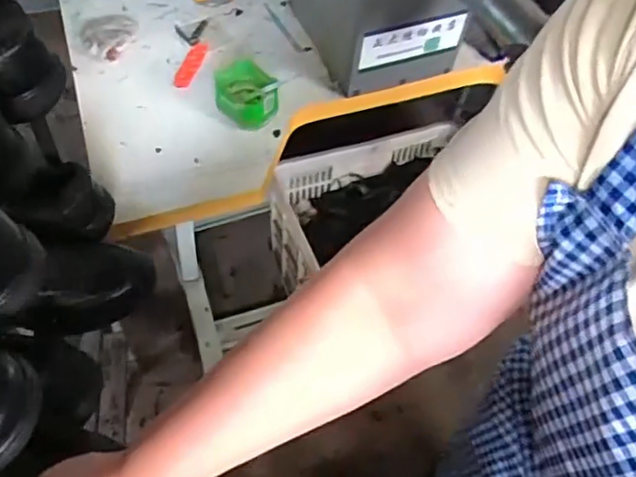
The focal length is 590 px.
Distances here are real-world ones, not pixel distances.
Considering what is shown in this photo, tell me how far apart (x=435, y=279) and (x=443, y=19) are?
2.102 ft

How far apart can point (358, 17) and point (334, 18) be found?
0.038 metres

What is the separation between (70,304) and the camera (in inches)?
24.74

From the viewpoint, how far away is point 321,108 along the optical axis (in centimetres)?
95.4

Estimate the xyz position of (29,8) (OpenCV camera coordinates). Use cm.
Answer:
(-60.2, -47.9, 112.2)

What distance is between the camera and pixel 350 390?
429mm

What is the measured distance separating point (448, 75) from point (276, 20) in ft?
1.076

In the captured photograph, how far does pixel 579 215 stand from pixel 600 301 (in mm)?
38

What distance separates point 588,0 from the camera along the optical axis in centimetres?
26.0

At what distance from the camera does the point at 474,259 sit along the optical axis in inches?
13.56

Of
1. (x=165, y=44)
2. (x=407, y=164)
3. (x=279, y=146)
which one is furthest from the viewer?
(x=407, y=164)

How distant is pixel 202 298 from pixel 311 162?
0.454m

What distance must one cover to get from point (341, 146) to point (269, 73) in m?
0.594

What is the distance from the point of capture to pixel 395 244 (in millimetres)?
376

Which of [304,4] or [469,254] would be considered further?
[304,4]

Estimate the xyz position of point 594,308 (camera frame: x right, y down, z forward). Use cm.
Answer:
(11.8, 2.8, 27.8)

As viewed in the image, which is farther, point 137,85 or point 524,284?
point 137,85

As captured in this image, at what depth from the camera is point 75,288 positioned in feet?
2.059

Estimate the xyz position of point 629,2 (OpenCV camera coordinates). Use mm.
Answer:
(124, -96, 242)

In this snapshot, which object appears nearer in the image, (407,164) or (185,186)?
(185,186)

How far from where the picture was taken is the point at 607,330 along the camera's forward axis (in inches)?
10.41

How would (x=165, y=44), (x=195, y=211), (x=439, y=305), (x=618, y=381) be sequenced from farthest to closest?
(x=165, y=44) → (x=195, y=211) → (x=439, y=305) → (x=618, y=381)

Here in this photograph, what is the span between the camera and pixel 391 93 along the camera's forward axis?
3.279ft
